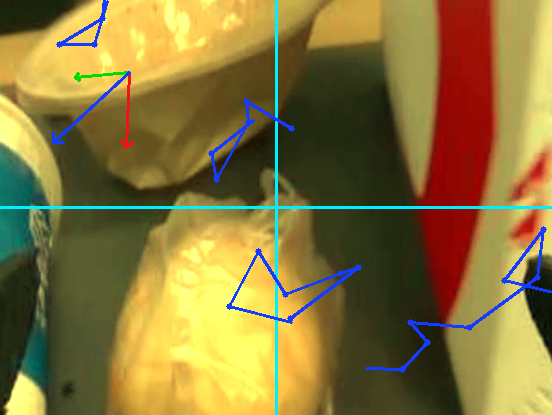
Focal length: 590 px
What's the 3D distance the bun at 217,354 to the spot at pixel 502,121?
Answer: 9.5 centimeters
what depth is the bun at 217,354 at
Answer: 18.0 centimeters
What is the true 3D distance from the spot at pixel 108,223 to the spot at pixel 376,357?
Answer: 17.5 centimeters
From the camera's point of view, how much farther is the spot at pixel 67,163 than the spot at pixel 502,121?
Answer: 23.8 centimeters
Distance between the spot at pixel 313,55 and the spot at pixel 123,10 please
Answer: 16.2 centimeters
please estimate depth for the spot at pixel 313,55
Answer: 49.8 centimeters
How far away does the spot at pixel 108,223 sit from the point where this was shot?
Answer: 34.1 centimeters
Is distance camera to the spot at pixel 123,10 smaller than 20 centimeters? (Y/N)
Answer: N
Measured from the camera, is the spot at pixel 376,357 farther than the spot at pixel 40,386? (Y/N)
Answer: Y
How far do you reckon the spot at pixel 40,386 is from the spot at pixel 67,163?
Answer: 21.4 centimeters
